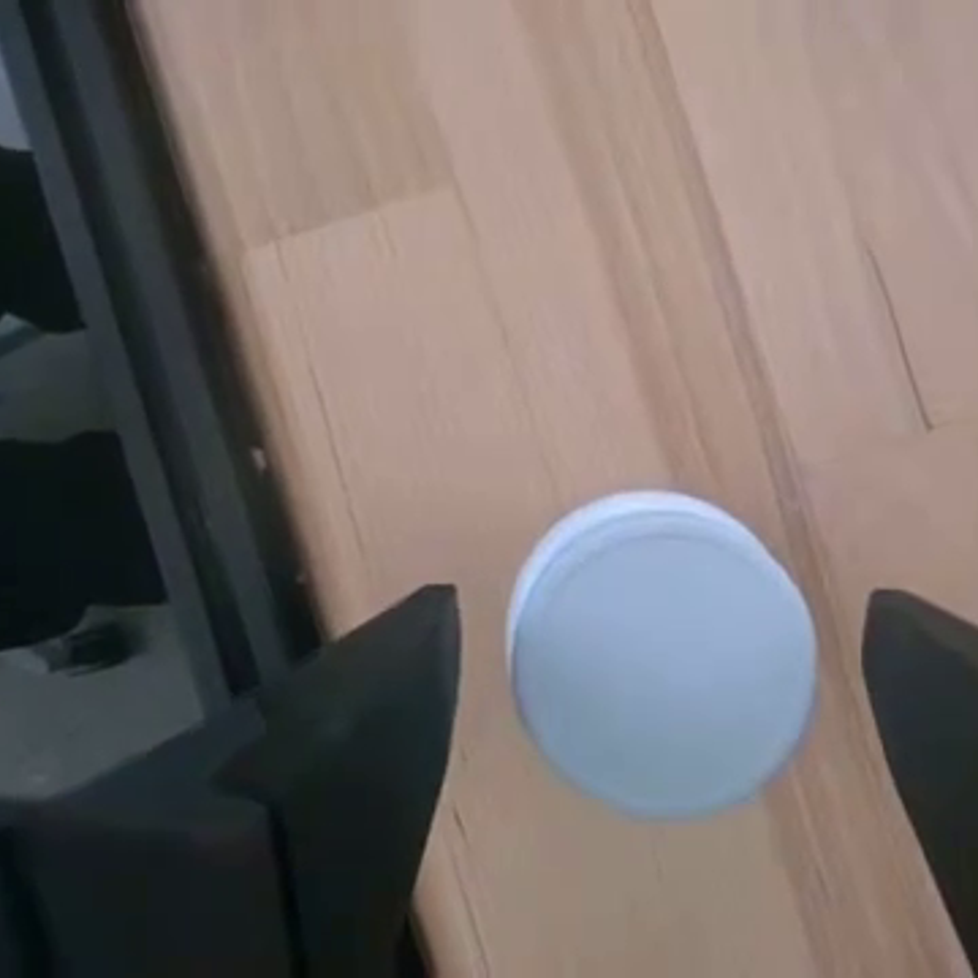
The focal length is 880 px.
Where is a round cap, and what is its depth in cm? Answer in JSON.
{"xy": [664, 637], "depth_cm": 9.8}
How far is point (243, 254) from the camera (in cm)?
17.4
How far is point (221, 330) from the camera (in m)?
0.174
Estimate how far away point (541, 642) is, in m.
0.099
